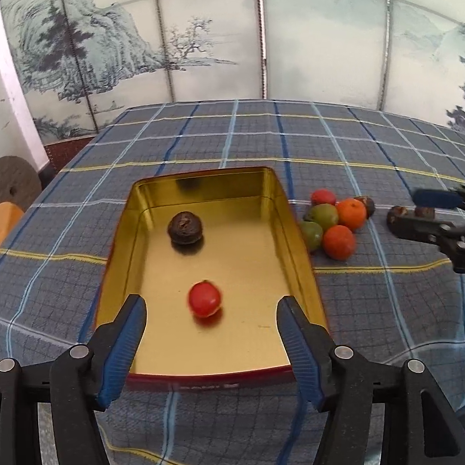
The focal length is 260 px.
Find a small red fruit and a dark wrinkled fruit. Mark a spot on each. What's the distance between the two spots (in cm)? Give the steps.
Small red fruit: pixel (205, 298), depth ≈ 22.3 cm
Dark wrinkled fruit: pixel (185, 227), depth ≈ 29.2 cm
Offset in the image plane ≈ 6.6 cm
Depth offset = 29.2 − 22.3 = 6.9 cm
Straight-line distance = √(offset in the image plane² + depth offset²) = √(6.6² + 6.9²) = 9.5 cm
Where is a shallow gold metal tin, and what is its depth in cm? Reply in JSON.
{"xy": [299, 240], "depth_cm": 23.2}
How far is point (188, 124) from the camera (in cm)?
56.0
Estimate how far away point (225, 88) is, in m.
1.01
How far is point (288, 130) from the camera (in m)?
0.50
